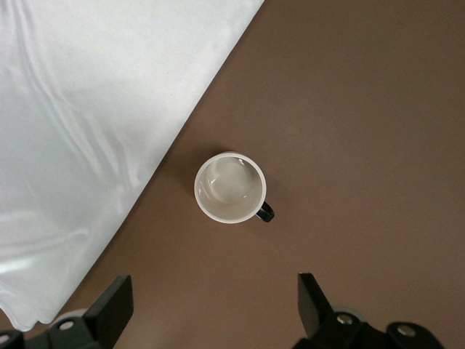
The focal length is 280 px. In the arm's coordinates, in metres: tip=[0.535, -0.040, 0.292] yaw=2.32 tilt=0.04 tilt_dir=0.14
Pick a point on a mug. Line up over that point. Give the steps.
Mug: pixel (229, 185)
Going straight down, the gripper lands at: (230, 185)
Error right in the picture: about 0.000 m
Error up in the picture: about 0.000 m
Picture right, in the arm's axes = (cos(yaw), sin(yaw)) = (cos(2.32), sin(2.32)) = (-0.681, 0.732)
Picture up, in the arm's axes = (-sin(yaw), cos(yaw)) = (-0.732, -0.681)
Move = error right * picture right + error up * picture up = 0.000 * (-0.681, 0.732) + 0.000 * (-0.732, -0.681) = (0.000, 0.000) m
Goal = tip + move = (0.535, -0.040) + (0.000, 0.000) = (0.535, -0.040) m
Distance to move = sqrt(0.000^2 + 0.000^2) = 0.000 m
Already lined up (within 0.02 m)? 0.000 < 0.02, so yes
